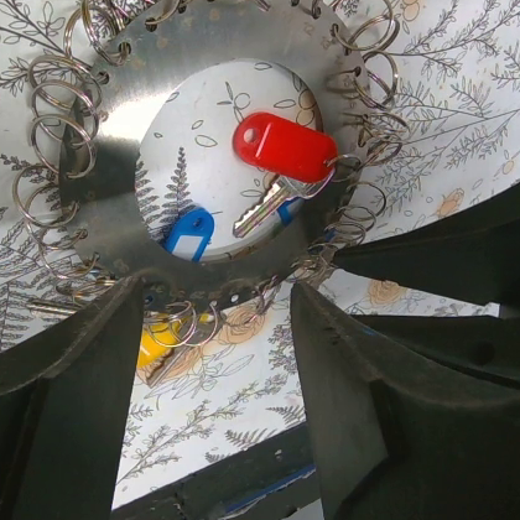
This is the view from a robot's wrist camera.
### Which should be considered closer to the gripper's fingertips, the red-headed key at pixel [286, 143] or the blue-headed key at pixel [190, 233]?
the blue-headed key

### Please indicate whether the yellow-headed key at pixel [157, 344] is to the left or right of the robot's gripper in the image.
left

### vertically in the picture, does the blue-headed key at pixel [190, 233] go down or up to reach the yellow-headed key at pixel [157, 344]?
down

